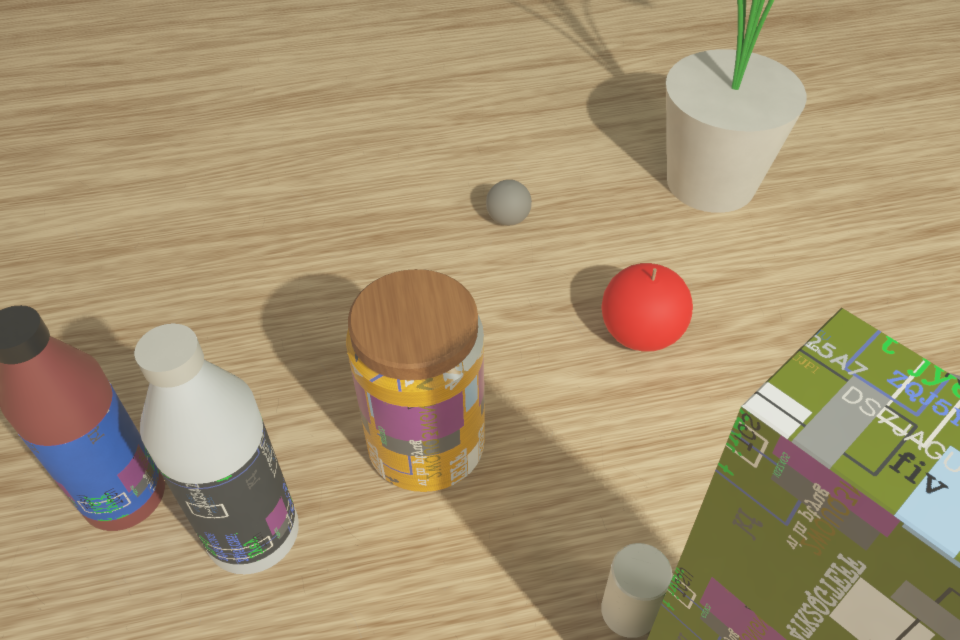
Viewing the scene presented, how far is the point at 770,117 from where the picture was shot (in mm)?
684

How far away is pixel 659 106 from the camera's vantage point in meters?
0.863

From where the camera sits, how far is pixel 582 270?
2.361ft

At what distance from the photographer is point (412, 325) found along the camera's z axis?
497mm

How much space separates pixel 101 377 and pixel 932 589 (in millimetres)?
433

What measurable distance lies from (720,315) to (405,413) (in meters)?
0.303

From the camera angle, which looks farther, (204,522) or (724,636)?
(204,522)

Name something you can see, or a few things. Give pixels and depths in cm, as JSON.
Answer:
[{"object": "bottle", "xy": [214, 453], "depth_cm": 44.6}, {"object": "ball", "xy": [508, 202], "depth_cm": 72.5}]

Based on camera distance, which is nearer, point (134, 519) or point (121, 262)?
point (134, 519)

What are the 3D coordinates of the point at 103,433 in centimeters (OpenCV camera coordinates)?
(-22.2, 6.7, 50.4)

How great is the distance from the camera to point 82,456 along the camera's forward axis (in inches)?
19.80

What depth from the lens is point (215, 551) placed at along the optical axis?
1.739 ft

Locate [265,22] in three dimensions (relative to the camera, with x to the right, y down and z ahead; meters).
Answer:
(-0.243, -0.337, 0.969)

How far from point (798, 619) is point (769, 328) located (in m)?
0.407

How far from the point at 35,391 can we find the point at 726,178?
0.542 metres

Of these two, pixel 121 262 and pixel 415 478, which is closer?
pixel 415 478

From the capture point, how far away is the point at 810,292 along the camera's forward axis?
70.2 centimetres

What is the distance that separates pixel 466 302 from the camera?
1.666 ft
